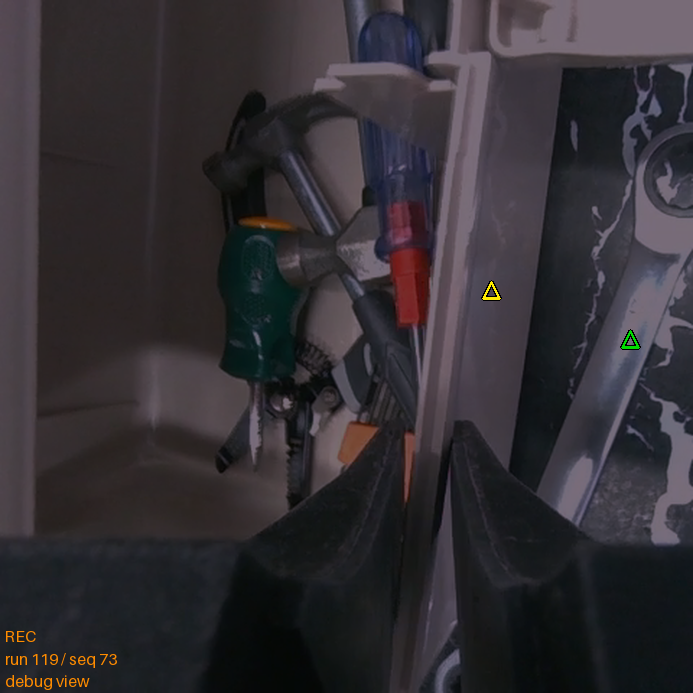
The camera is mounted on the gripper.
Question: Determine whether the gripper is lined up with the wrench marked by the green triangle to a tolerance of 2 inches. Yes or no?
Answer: no

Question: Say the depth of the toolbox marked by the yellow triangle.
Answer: 6.7 inches

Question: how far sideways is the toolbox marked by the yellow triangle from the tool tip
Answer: 0.7 inches to the right

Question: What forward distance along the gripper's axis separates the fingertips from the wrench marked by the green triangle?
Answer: 2.1 inches

